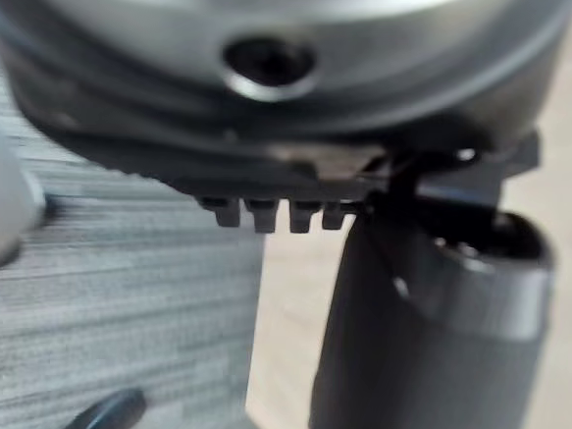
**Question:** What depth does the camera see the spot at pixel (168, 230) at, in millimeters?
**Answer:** About 583 millimeters

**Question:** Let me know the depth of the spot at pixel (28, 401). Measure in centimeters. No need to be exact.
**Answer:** About 45 centimeters

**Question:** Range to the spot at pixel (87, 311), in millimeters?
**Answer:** About 505 millimeters

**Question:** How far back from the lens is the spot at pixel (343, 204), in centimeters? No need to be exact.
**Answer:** About 10 centimeters

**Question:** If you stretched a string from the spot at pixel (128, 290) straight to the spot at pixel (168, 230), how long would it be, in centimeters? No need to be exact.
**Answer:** About 13 centimeters

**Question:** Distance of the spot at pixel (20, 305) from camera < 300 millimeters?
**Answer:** No

